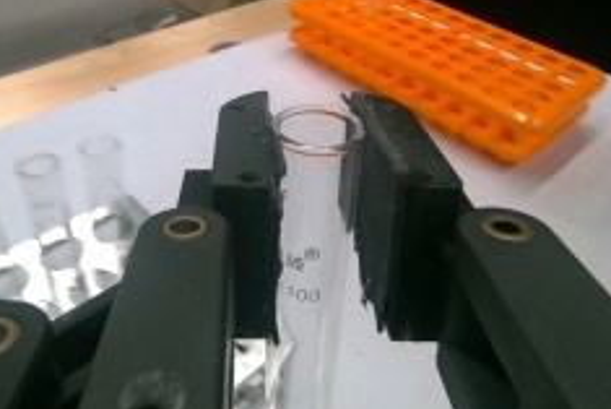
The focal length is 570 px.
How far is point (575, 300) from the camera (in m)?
0.060
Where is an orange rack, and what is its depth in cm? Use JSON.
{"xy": [487, 84], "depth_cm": 41.1}
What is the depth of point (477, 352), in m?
0.075
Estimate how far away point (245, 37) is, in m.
0.594
